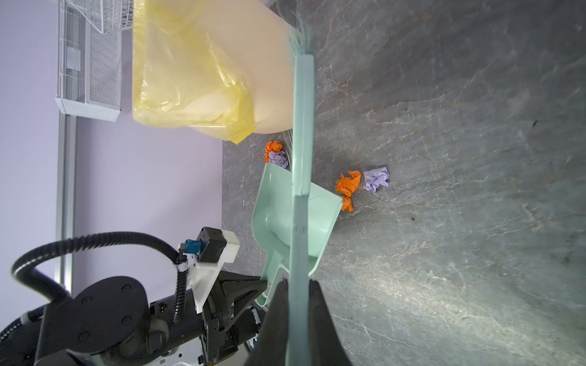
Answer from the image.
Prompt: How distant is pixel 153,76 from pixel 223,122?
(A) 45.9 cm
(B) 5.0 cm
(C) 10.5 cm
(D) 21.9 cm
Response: C

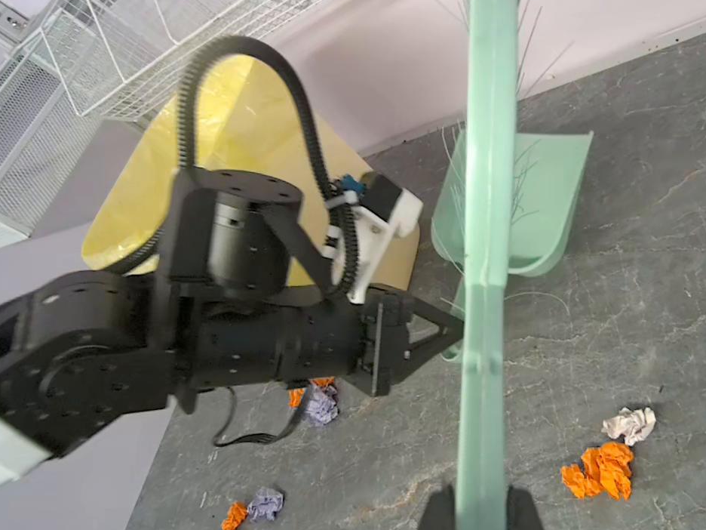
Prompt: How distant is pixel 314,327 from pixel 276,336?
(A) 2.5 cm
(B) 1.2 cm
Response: A

